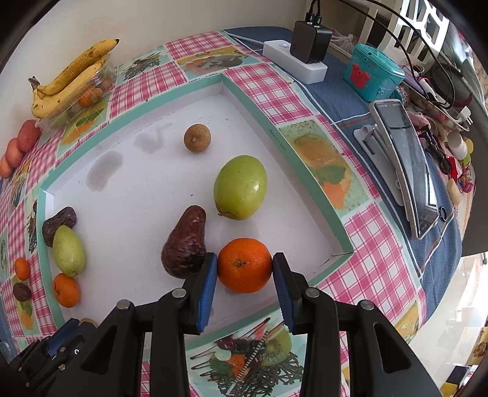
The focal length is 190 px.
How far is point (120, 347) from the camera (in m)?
0.042
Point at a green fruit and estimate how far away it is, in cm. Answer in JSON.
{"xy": [241, 182], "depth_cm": 12.4}
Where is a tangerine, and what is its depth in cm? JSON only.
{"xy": [244, 264], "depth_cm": 11.1}
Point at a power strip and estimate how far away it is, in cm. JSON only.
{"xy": [275, 50], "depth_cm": 21.4}
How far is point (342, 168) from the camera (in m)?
0.172
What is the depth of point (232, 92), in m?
0.177
